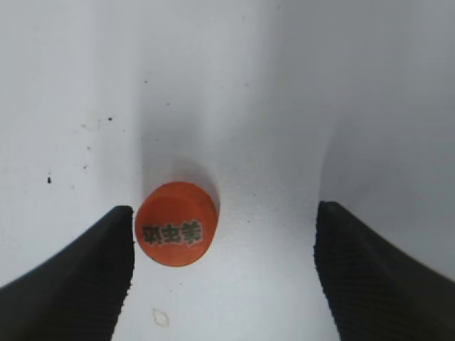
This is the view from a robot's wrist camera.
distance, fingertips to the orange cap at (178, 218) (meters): 0.017
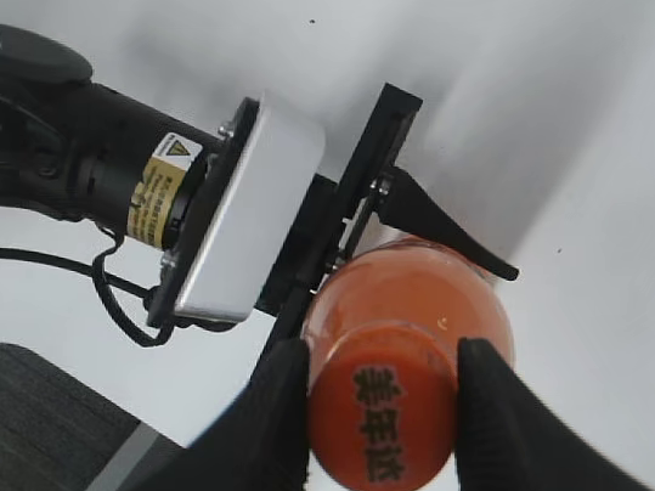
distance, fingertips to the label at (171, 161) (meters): 0.167
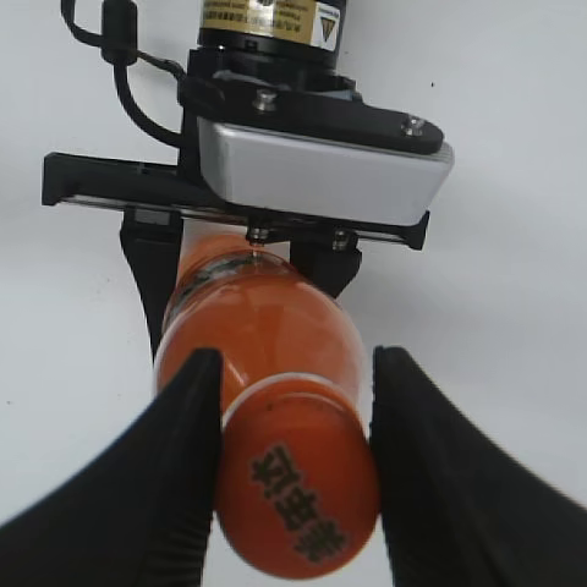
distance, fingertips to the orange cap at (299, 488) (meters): 0.020
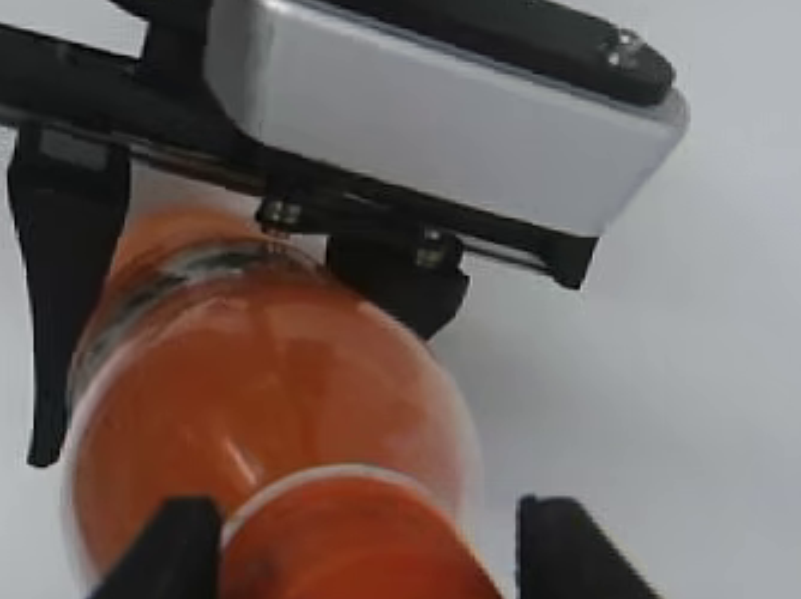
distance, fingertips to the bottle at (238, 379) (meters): 0.042
